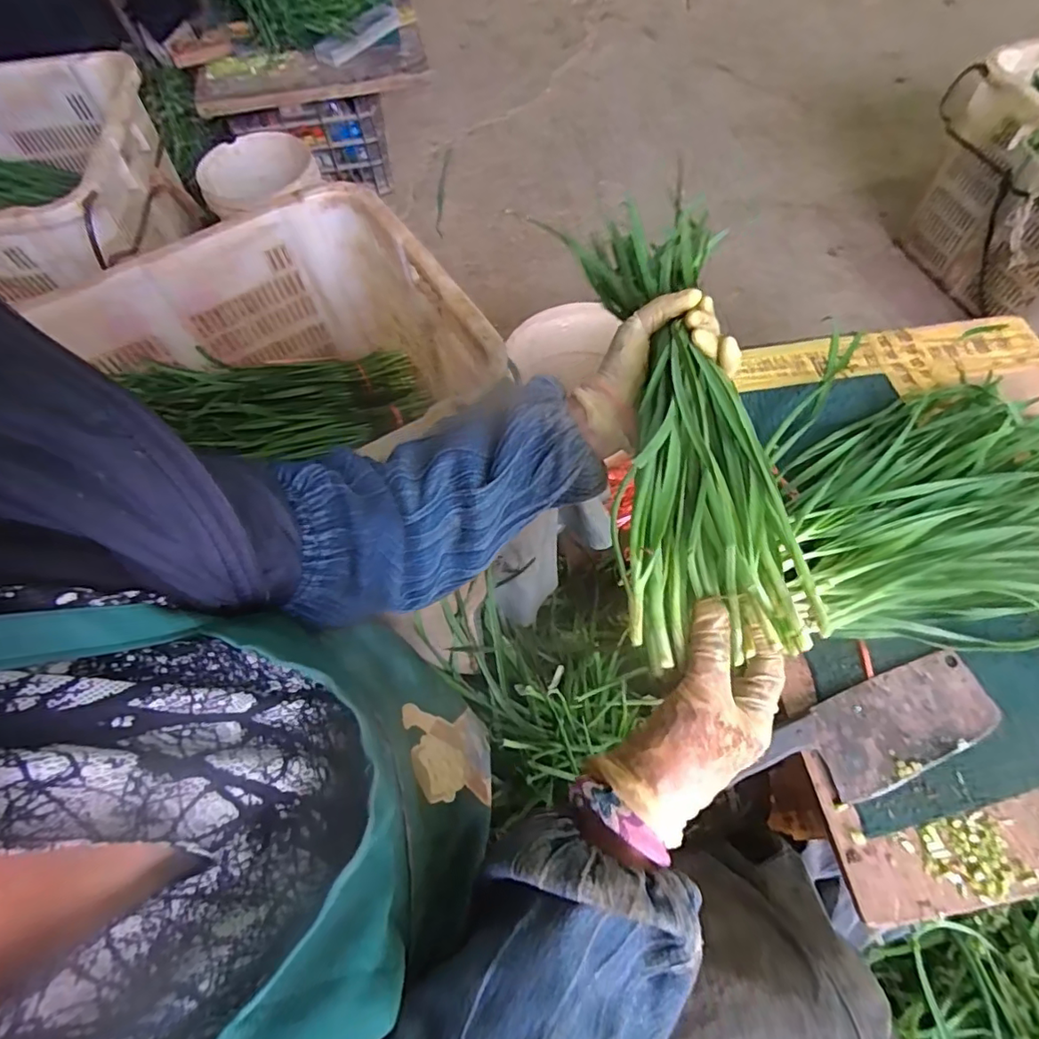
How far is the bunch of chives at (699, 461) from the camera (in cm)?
40.3
